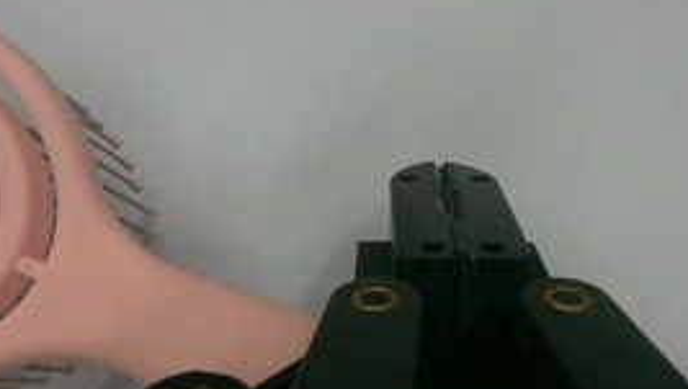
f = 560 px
Depth-wise, of pixel (465,297) and pixel (477,68), the nearer is pixel (465,297).
From pixel (673,379) to pixel (477,68) it is 10 cm.
Of pixel (423,261) and pixel (413,119), nearest the camera position is pixel (423,261).
The distance from the camera to pixel (501,88) is 14 cm.
The distance from the camera to pixel (673,379) is 6 cm.
